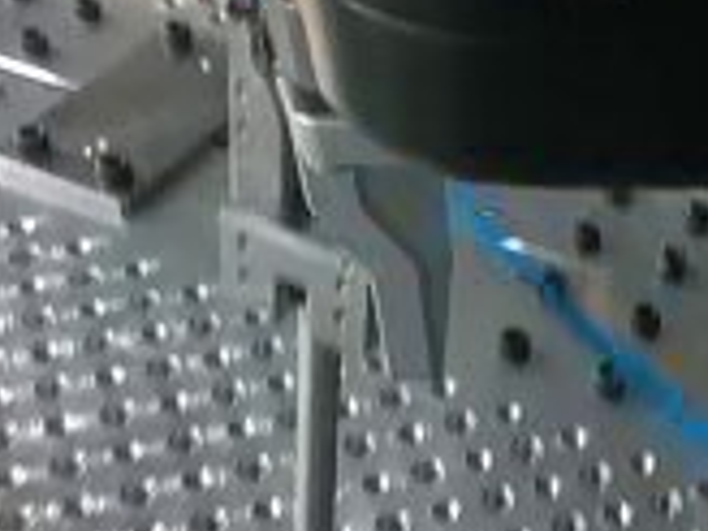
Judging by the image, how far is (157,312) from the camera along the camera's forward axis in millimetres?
390

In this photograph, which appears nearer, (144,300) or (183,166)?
(144,300)

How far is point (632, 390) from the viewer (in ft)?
1.21

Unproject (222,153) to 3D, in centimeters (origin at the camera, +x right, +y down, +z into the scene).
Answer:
(-4.3, -3.7, 45.2)

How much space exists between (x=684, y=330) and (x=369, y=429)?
0.10m

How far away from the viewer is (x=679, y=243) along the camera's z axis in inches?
16.69

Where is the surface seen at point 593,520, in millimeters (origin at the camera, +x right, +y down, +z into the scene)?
(61, 66, 332)

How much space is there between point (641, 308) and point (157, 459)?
0.483 feet

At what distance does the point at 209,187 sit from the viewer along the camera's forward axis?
43.8 cm

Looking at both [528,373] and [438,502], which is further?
[528,373]

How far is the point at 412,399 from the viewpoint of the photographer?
14.38 inches

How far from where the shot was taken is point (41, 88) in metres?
0.48

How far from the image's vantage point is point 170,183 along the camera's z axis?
438mm

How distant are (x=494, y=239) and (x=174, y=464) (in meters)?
0.13

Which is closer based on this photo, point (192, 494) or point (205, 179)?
point (192, 494)

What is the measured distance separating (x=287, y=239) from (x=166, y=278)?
0.606 ft

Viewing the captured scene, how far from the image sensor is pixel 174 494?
0.34m
